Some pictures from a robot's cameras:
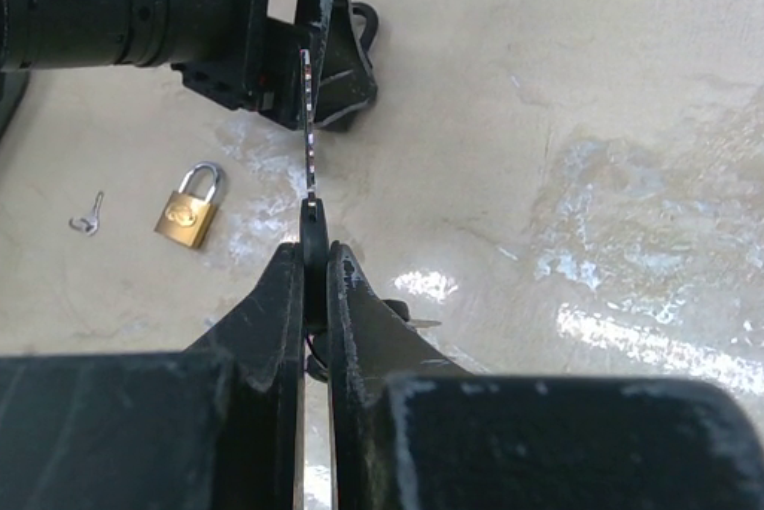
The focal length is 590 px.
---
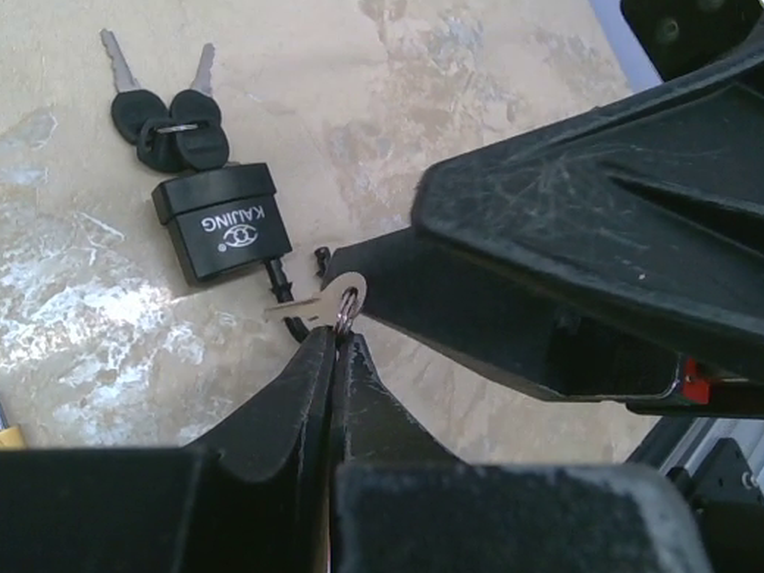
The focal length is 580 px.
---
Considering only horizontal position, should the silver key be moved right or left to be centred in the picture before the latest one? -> right
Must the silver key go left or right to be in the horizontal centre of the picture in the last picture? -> right
